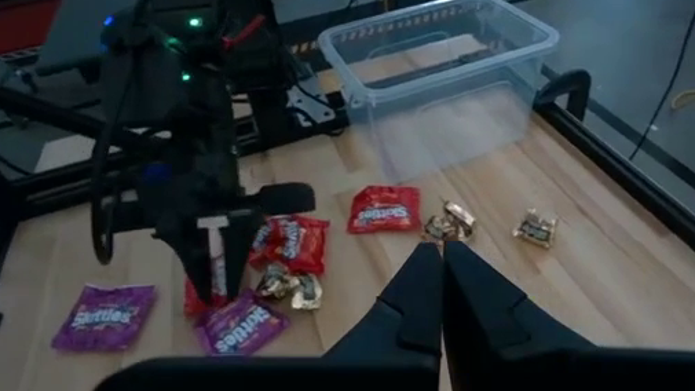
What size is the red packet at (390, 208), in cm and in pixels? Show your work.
Physical size ≈ 8.0 cm
Edges: (352, 210), (419, 207)
Size in pixels = √((419 − 352)² + (210 − 207)²) = 67 px
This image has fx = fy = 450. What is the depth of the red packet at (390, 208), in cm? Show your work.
Distance from the camera = focal length × physical size / size in pixels = 450 × 8.0 / 67 = 53.7 cm
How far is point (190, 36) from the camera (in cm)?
35.6
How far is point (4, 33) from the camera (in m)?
2.115
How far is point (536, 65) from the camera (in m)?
0.524
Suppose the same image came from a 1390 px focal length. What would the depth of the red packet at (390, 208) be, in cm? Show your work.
Distance from the camera = focal length × physical size / size in pixels = 1390 × 8.0 / 67 = 166.0 cm
